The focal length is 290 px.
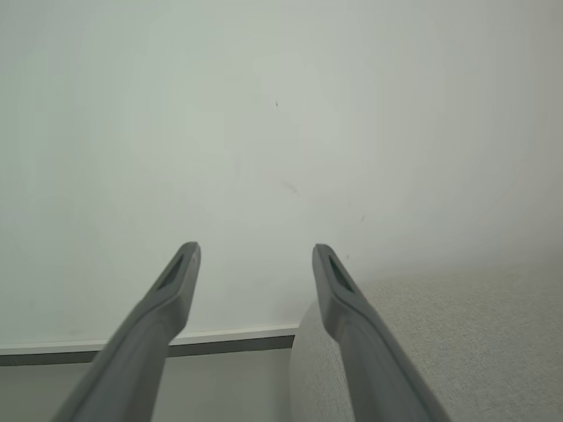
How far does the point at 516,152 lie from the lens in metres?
0.617

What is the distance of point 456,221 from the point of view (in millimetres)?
660

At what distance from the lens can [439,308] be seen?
33.6 cm

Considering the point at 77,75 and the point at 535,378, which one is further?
the point at 77,75

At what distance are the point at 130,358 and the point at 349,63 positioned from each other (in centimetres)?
58.2

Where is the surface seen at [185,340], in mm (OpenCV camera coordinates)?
(-239, 320, 674)

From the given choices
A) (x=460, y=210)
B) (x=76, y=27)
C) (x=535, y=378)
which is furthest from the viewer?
(x=460, y=210)

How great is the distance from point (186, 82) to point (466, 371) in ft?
1.870

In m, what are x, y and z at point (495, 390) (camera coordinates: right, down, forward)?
(0.179, 0.149, 0.232)

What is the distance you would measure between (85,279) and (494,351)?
0.732 metres

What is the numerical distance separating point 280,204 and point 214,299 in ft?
0.913

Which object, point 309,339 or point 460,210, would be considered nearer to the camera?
point 309,339

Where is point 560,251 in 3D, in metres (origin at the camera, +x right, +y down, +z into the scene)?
(0.679, 0.097, 0.710)

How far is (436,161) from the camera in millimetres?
611

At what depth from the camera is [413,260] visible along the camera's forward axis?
685 millimetres

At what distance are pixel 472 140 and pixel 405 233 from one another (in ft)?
0.737

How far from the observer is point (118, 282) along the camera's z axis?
0.623m

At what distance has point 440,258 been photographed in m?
0.689

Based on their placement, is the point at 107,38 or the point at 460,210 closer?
the point at 107,38

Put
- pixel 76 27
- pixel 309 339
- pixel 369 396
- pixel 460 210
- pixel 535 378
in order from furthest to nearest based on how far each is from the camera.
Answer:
1. pixel 460 210
2. pixel 76 27
3. pixel 309 339
4. pixel 535 378
5. pixel 369 396

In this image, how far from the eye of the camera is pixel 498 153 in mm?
616

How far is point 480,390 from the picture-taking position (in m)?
0.235

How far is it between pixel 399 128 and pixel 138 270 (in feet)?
2.047
